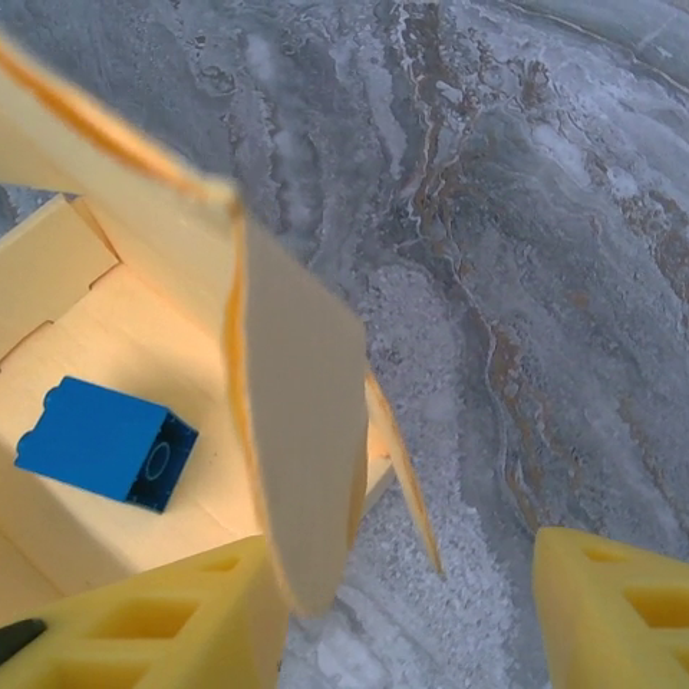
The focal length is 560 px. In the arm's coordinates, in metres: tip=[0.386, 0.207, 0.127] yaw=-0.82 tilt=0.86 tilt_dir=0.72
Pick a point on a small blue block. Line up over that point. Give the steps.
Small blue block: at (111, 444)
Going straight down, the gripper lands at: (402, 577)
Offset right in the image ≈ -0.091 m
Offset up in the image ≈ 0.040 m
Image right, in the arm's axes = (cos(yaw), sin(yaw)) = (cos(-0.82), sin(-0.82)) = (0.682, -0.731)
Image up, in the arm's axes = (-sin(yaw), cos(yaw)) = (0.731, 0.682)
Move = offset right × image right + offset up × image up = -0.091 × (0.682, -0.731) + 0.040 × (0.731, 0.682) = (-0.033, 0.094) m
Target = tip + move = (0.386, 0.207) + (-0.033, 0.094) = (0.353, 0.301) m
Distance to move = √((-0.033)² + 0.094²) = 0.100 m
Already lined up (within 0.02 m)? 0.100 ≥ 0.02, so no
